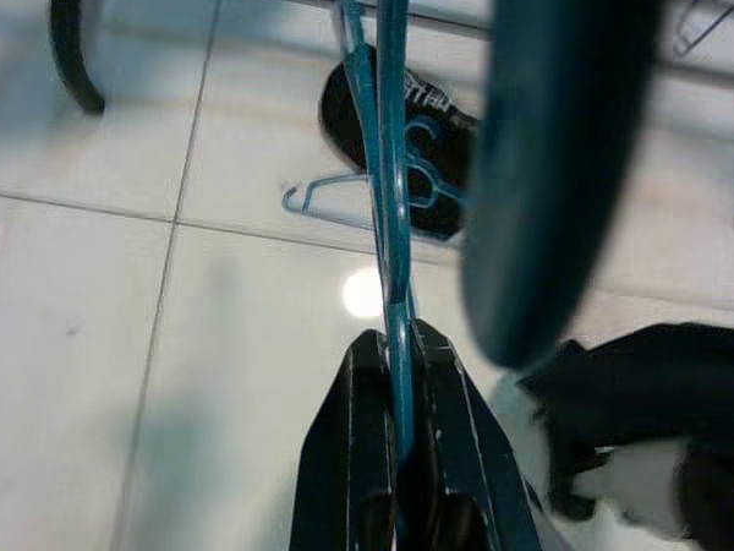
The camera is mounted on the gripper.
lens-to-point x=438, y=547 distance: 69mm
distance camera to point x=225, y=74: 752mm
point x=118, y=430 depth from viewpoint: 656mm
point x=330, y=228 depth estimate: 726mm
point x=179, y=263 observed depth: 697mm
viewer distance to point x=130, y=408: 661mm
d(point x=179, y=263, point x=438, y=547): 686mm
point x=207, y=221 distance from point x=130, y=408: 272mm
